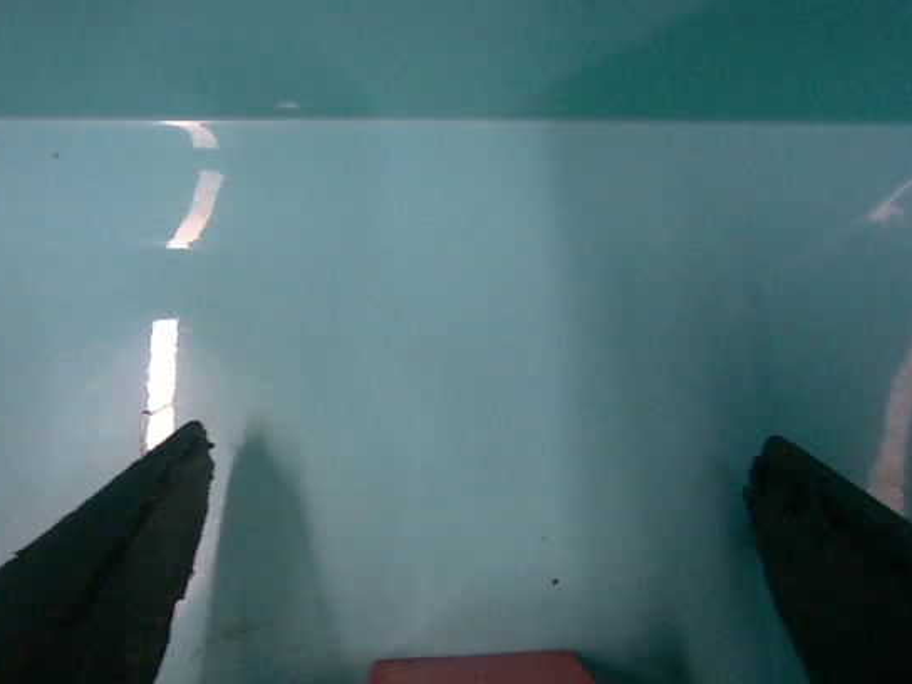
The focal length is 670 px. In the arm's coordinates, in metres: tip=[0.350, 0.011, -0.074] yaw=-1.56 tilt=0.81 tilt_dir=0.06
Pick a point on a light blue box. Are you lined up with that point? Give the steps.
Light blue box: pixel (408, 300)
Where the gripper would land if it went straight down: (476, 449)
Offset right in the image ≈ -0.012 m
Offset up in the image ≈ 0.025 m
Image right, in the arm's axes = (cos(yaw), sin(yaw)) = (cos(-1.56), sin(-1.56)) = (0.011, -1.000)
Image up, in the arm's axes = (-sin(yaw), cos(yaw)) = (1.000, 0.011)
Move = offset right × image right + offset up × image up = -0.012 × (0.011, -1.000) + 0.025 × (1.000, 0.011) = (0.025, 0.012) m
Target = tip + move = (0.350, 0.011) + (0.025, 0.012) = (0.375, 0.023) m
Distance to move = √(0.025² + 0.012²) = 0.028 m
Lined up (within 0.02 m)? 0.028 ≥ 0.02, so no
